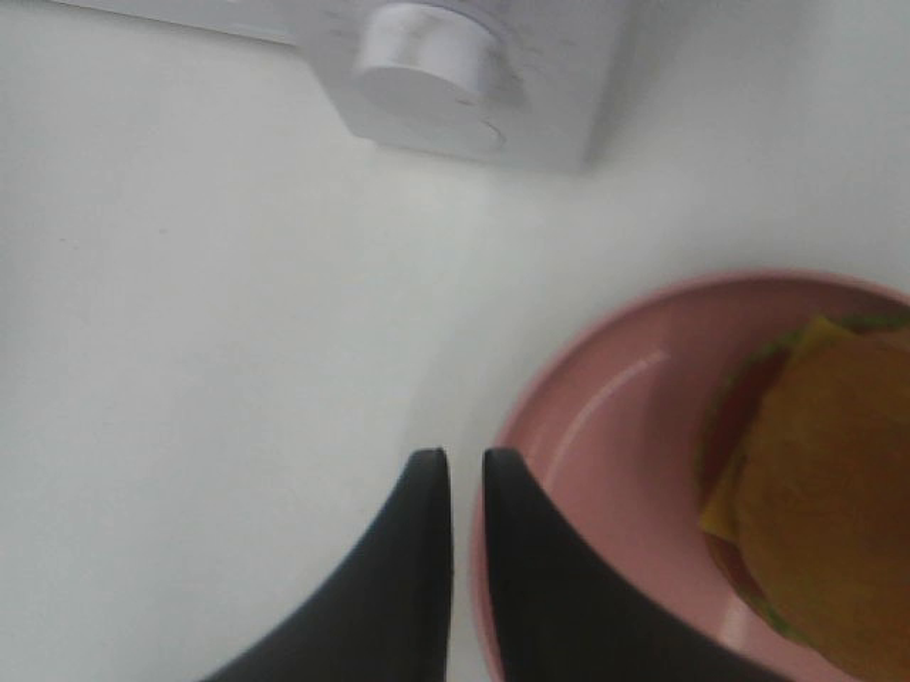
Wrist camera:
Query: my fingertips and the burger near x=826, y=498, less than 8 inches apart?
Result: Yes
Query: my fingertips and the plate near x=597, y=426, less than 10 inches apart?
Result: Yes
